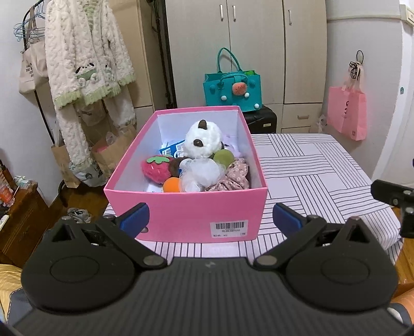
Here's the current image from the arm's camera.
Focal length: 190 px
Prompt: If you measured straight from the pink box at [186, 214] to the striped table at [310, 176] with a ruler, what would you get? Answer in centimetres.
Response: 29.5

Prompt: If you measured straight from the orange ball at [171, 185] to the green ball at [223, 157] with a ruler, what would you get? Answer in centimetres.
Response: 10.9

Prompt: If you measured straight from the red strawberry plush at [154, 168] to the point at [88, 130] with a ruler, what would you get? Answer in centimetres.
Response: 120.3

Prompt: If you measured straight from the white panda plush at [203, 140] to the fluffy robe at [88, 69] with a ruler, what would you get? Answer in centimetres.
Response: 75.0

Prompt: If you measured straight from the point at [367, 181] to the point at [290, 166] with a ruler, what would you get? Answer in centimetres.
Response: 20.5

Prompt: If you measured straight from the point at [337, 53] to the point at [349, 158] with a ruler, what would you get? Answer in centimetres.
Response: 98.2

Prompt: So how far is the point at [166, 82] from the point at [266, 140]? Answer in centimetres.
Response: 106.2

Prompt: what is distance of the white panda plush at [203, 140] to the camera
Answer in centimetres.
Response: 35.5

